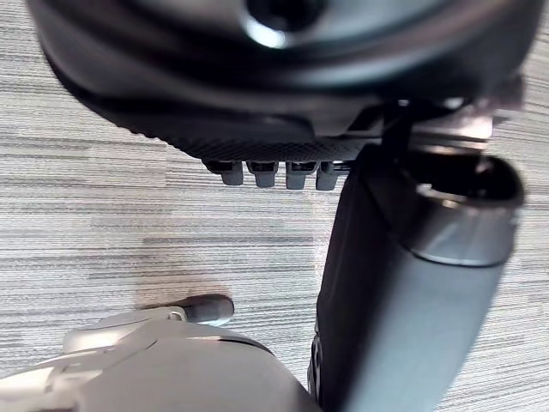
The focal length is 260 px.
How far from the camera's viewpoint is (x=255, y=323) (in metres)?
0.55

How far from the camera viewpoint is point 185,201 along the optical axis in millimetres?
554

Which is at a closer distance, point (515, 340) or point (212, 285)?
point (212, 285)

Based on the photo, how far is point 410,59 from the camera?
1.66 inches

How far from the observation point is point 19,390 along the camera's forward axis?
0.09 m

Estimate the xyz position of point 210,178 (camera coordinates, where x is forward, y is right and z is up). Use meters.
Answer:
(0.570, -0.169, 0.091)

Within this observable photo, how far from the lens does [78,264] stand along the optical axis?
503 millimetres

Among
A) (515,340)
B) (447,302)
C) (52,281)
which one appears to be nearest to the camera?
(447,302)

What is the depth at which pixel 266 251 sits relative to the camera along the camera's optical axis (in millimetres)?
575

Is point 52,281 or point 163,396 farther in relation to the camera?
point 52,281

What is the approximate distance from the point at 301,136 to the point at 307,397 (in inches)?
3.10

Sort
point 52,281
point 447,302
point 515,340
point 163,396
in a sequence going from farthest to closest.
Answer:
point 515,340
point 52,281
point 163,396
point 447,302

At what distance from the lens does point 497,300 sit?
0.71 metres

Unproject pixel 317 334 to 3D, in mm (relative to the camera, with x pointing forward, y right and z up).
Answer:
(71, 9, -32)

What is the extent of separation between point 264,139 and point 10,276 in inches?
26.83

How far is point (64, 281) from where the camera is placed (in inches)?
19.53

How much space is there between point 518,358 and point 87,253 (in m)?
1.11

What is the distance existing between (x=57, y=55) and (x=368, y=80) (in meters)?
0.06

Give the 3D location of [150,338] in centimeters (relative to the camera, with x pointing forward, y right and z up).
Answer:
(14.1, -7.5, -6.6)

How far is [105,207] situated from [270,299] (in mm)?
394

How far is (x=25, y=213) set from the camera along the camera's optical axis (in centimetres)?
49.4

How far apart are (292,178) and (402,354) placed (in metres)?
0.09

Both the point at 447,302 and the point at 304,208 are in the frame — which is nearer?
the point at 447,302
